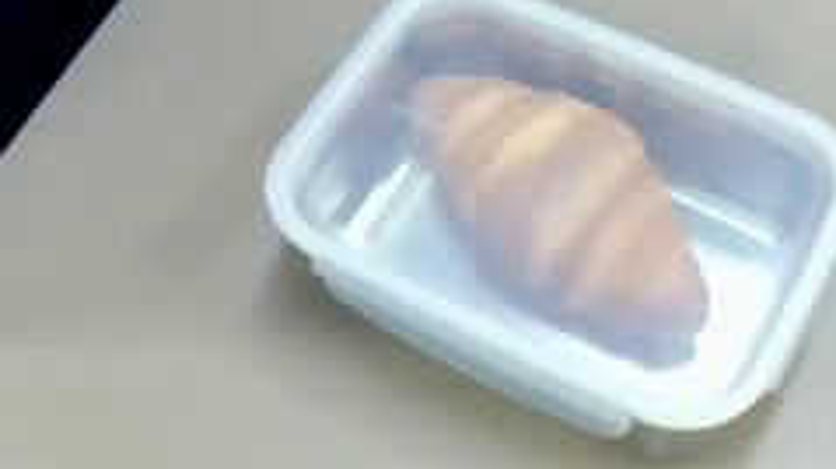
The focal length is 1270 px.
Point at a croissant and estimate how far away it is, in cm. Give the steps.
Pixel: (557, 197)
Edge pixels: (476, 261), (658, 170)
Size in the image = √((658 − 476)² + (261 − 170)²) = 203 px
True size ≈ 7.6 cm
Depth = focal length × true size ÷ size in the image = 1270 × 7.6 ÷ 203 = 47.5 cm
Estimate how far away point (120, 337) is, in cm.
48.4
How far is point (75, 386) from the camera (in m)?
0.474
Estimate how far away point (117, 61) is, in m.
0.553
